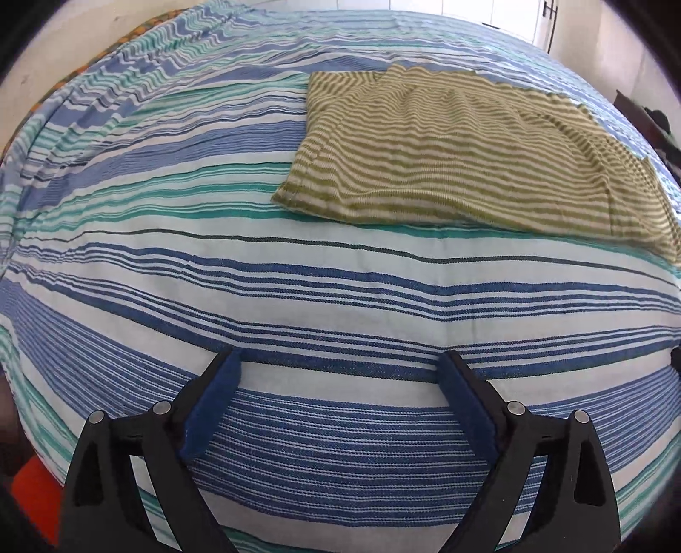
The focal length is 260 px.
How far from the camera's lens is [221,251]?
12.1cm

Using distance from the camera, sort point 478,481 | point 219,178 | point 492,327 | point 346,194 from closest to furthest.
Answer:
point 478,481, point 492,327, point 346,194, point 219,178

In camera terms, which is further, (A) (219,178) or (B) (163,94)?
(B) (163,94)

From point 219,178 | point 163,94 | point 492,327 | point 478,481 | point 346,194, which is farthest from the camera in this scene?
point 163,94

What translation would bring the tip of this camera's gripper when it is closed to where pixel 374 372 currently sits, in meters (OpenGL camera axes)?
(0.014, 0.002, 0.041)

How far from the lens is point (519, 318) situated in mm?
92

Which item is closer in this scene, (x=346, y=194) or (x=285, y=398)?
(x=285, y=398)

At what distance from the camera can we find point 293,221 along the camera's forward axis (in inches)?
4.91

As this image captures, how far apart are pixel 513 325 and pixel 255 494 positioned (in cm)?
12.1

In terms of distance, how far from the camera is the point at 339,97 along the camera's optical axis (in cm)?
19.8

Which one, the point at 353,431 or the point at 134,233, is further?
the point at 134,233

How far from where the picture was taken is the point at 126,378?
8.7 centimetres

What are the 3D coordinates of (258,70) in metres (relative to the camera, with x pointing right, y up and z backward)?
(-0.116, 0.306, -0.278)

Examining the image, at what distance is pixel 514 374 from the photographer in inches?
3.20

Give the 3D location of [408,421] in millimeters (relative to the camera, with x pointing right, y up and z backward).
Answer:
(25, -49, -80)

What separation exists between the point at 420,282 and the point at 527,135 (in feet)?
0.605

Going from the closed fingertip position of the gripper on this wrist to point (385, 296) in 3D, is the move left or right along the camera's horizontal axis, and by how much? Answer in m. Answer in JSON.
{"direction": "right", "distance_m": 0.019}

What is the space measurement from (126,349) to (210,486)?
0.245ft

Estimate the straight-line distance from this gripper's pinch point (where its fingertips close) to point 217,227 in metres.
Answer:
0.091

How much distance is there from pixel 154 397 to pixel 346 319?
9.0 centimetres

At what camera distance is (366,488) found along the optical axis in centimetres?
6.8

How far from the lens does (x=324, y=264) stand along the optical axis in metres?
0.111

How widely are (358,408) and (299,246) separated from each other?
0.073 metres

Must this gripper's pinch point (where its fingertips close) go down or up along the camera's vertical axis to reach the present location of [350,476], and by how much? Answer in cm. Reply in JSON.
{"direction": "down", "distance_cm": 3.2}

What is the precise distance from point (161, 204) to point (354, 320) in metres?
0.156

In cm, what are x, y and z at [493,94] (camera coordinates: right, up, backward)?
(17.4, 20.8, -19.7)

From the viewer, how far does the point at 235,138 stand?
184 millimetres
